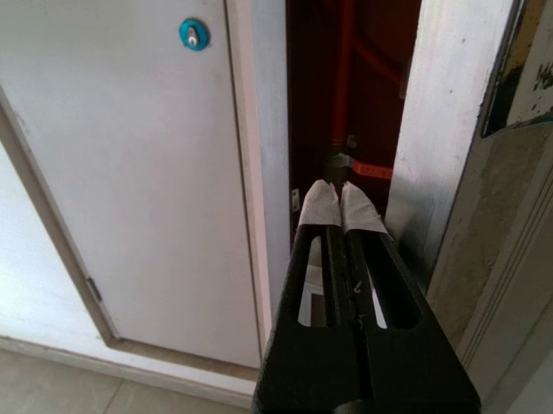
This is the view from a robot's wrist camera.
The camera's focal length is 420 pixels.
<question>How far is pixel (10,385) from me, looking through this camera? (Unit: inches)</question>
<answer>about 61 in</answer>
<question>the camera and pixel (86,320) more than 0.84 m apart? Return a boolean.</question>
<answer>true</answer>
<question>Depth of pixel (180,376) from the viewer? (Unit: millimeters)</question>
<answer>about 1436 mm</answer>
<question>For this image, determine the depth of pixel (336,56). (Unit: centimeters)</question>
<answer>about 53 cm</answer>
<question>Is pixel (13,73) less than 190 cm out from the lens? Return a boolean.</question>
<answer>true</answer>
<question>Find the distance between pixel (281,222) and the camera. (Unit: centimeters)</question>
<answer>about 59 cm</answer>
